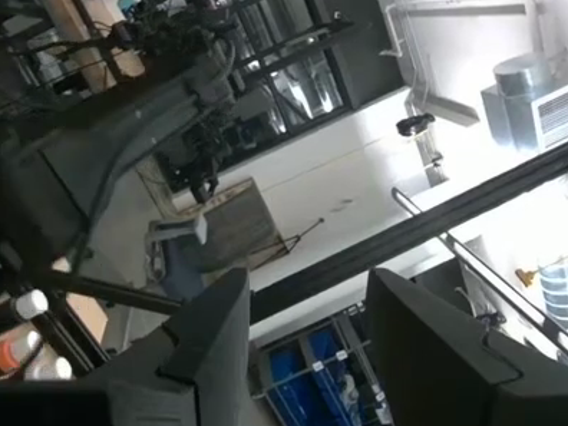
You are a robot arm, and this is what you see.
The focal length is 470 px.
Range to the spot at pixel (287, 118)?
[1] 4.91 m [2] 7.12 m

1

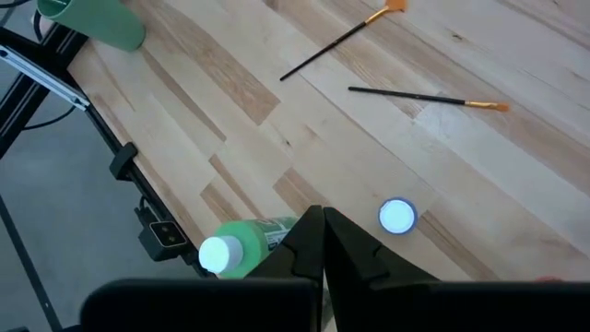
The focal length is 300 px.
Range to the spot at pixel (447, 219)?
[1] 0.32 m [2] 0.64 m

1

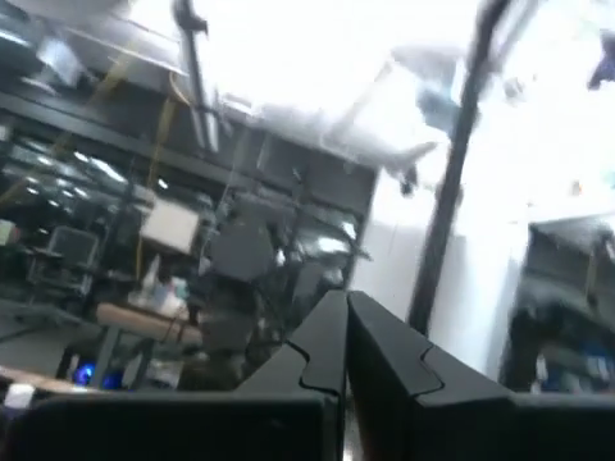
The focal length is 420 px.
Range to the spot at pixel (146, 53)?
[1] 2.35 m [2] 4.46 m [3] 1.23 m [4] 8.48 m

2

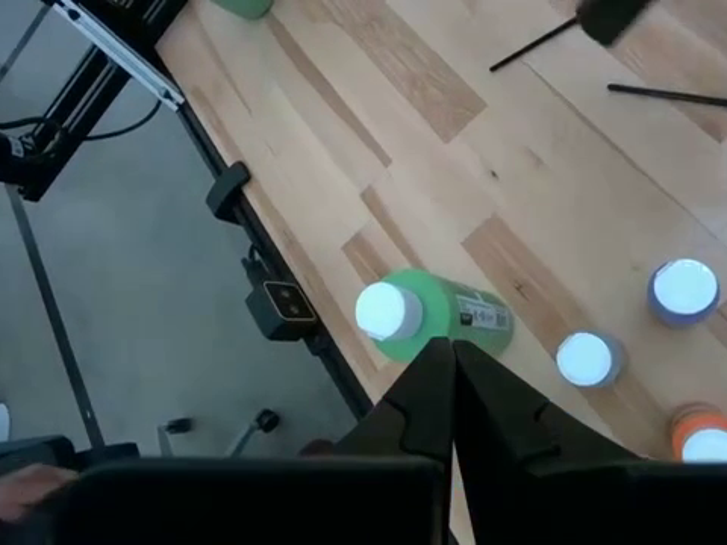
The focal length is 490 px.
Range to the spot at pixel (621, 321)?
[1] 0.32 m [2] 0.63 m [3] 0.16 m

1

